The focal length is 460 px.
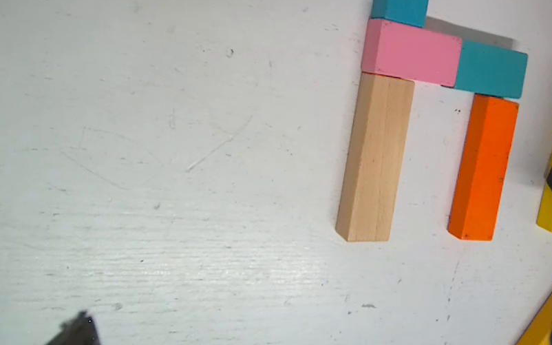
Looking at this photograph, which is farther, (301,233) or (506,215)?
(506,215)

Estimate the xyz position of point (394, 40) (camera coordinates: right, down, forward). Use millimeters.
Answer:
(65, -68, 242)

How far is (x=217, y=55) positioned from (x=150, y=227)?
0.08 meters

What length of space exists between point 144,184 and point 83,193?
0.03 meters

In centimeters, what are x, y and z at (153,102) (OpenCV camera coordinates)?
(-5.6, -3.2, 22.3)

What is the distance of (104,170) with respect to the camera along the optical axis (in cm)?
22.4

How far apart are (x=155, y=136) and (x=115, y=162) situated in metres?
0.02

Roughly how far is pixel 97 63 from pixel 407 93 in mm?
159

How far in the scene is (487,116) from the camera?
28.4 centimetres

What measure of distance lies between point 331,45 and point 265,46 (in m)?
0.04

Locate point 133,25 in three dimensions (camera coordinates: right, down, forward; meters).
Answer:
(-0.063, -0.063, 0.210)

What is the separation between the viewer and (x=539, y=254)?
352 millimetres

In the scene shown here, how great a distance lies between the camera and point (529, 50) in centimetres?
29.8

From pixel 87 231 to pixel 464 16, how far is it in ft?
0.78

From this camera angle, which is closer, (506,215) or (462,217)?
(462,217)

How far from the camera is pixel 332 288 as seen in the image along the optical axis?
28.8 cm

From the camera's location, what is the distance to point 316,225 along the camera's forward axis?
273mm

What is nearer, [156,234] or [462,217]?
[156,234]

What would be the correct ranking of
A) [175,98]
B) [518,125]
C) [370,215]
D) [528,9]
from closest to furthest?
[175,98], [370,215], [528,9], [518,125]

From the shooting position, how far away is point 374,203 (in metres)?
0.27

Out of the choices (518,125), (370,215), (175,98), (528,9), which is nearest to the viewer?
(175,98)

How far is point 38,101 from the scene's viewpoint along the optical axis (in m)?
0.21

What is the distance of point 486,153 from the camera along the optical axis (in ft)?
0.95
